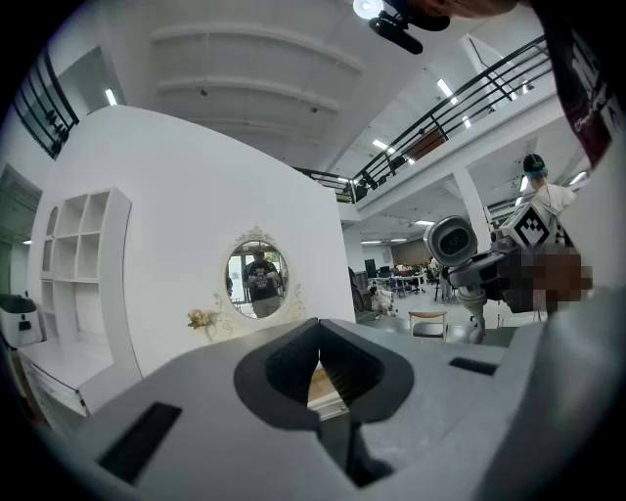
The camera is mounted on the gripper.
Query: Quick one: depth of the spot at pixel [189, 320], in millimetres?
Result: Looks like 691 millimetres.
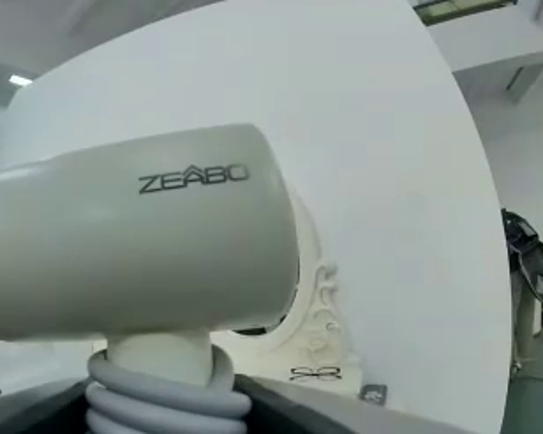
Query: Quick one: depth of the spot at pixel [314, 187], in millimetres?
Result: Looks like 837 millimetres.
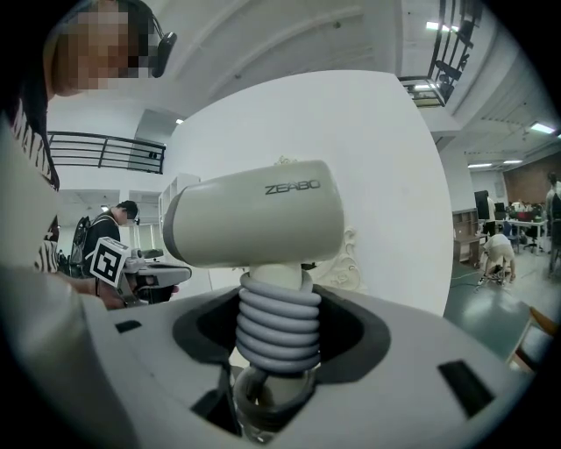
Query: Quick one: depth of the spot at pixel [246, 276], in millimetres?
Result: Looks like 91 millimetres.
